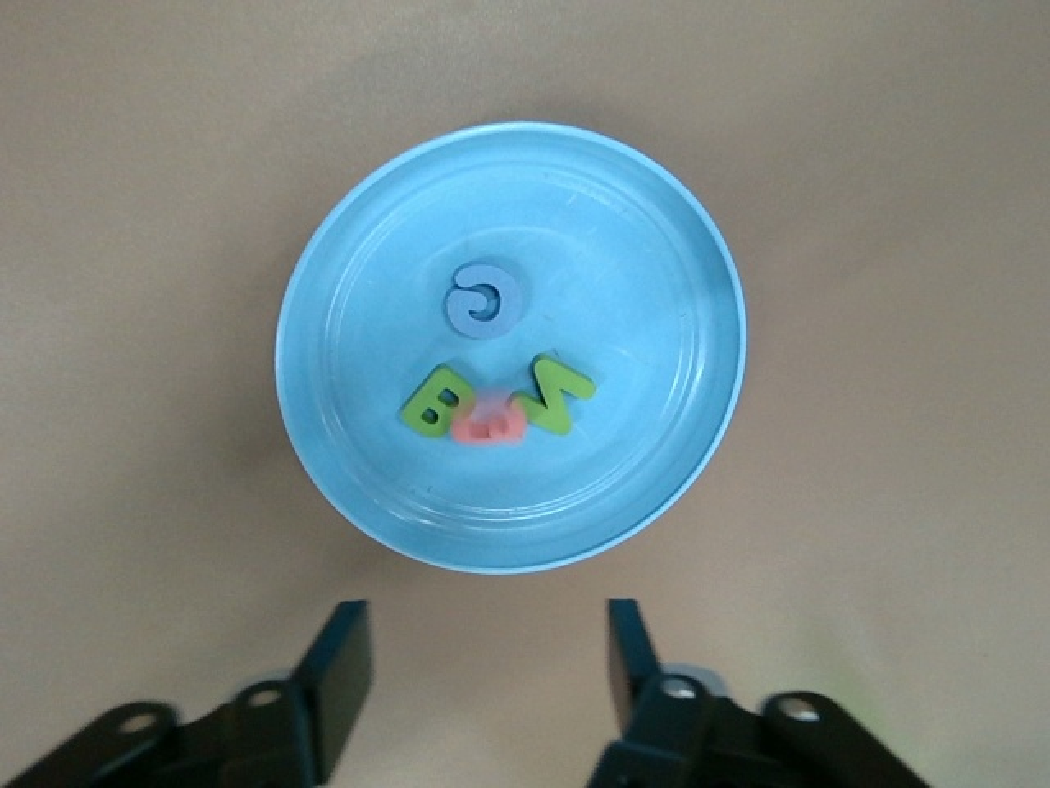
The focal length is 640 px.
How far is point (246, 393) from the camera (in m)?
0.27
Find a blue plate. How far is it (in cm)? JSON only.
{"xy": [614, 261], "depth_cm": 27.3}
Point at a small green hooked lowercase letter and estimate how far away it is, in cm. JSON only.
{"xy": [429, 411], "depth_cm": 28.2}
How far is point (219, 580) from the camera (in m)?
0.30
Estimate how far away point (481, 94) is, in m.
0.24
